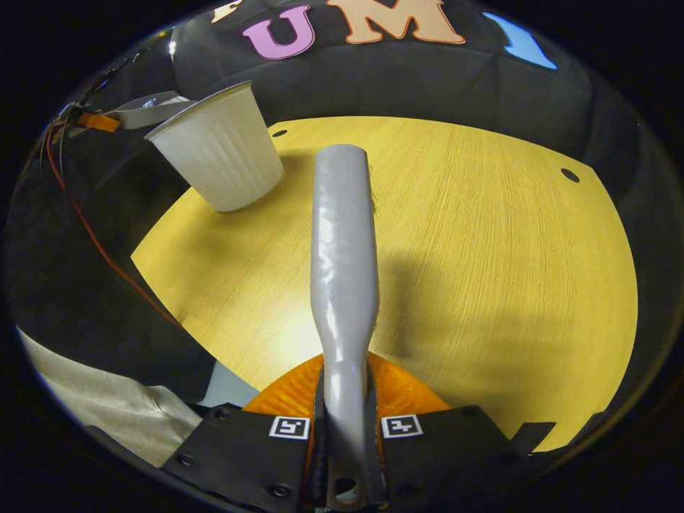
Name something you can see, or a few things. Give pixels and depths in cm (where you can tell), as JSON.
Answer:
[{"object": "garbage bin", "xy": [218, 159]}, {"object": "grey broom", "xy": [343, 236], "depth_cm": 10.8}, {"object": "red cable", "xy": [97, 243]}, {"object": "yellow desktop", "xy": [495, 271]}, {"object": "light sleeve", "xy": [105, 412]}, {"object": "dustpan", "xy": [143, 110]}]

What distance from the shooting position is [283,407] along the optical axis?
0.074 metres

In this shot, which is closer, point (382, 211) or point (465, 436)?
point (465, 436)

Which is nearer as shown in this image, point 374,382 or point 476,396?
point 374,382

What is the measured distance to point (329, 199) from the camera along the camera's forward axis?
115 millimetres

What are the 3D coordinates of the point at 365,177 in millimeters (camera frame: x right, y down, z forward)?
(13, -49, 122)

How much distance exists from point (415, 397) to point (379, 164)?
36.2 centimetres

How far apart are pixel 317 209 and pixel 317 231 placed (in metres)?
0.014

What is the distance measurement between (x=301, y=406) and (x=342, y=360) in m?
0.029

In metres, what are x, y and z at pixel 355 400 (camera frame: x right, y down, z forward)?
(0.006, 0.066, 0.080)

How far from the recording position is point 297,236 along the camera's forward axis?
295mm

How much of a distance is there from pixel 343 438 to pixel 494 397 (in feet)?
0.563

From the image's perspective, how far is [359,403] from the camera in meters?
0.079

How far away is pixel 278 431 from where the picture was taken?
54 mm

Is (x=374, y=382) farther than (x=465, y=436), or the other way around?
(x=374, y=382)

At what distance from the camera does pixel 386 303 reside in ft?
0.734

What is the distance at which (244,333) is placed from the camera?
0.234 metres

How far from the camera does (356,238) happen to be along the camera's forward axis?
10.7 cm
